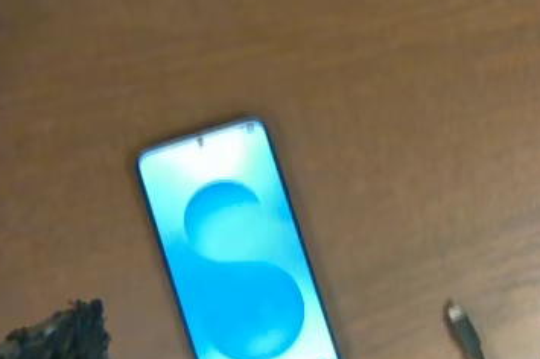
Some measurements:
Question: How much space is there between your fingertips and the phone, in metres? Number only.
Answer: 0.192

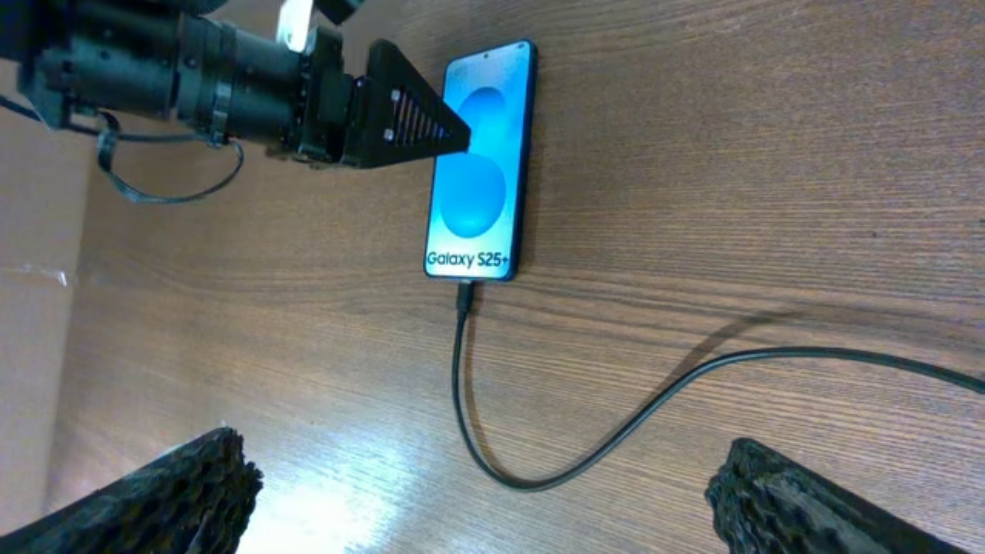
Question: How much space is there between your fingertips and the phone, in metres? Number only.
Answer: 0.260

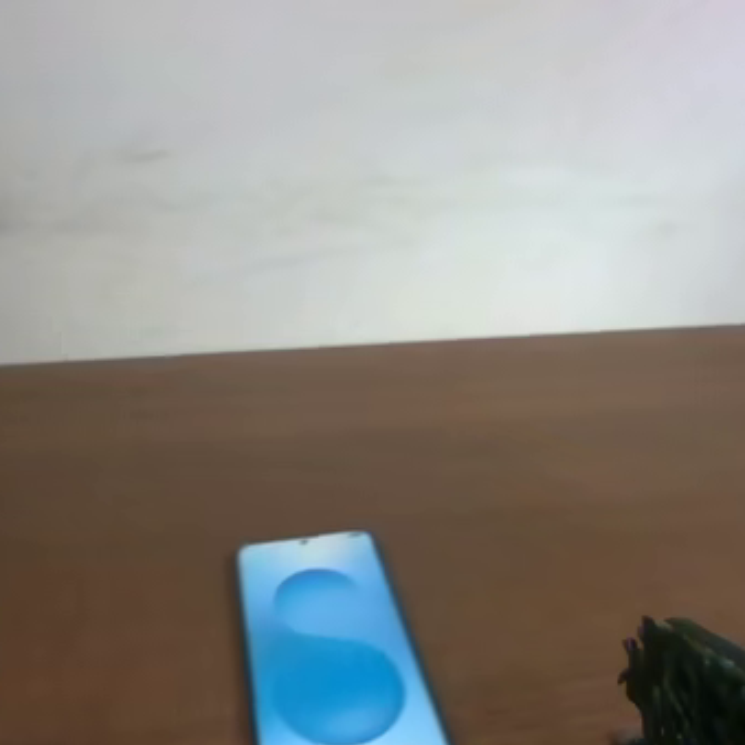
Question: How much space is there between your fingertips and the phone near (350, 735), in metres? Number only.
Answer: 0.220

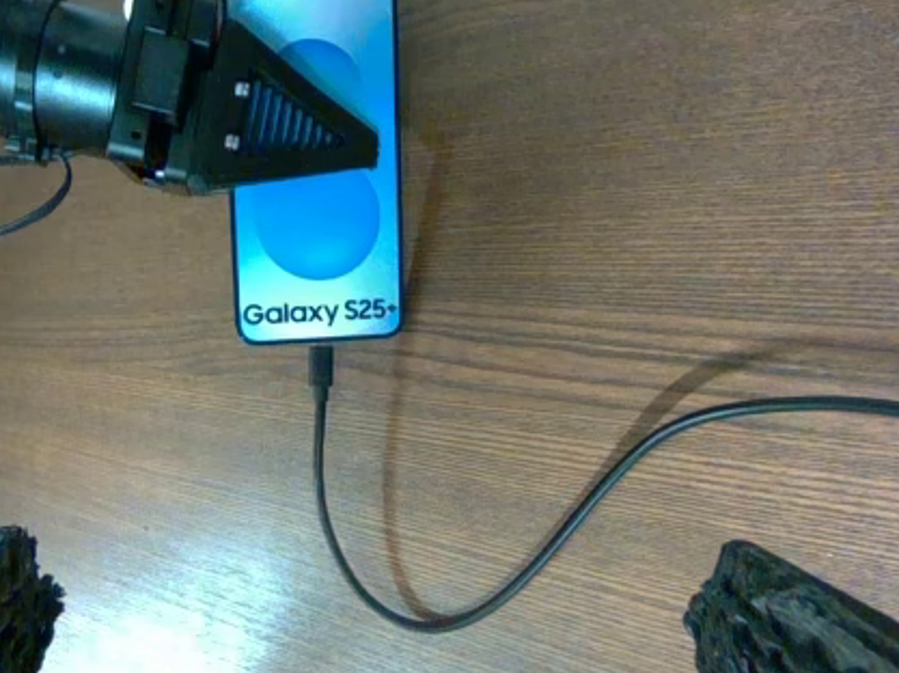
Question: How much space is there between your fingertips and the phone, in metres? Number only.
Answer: 0.224

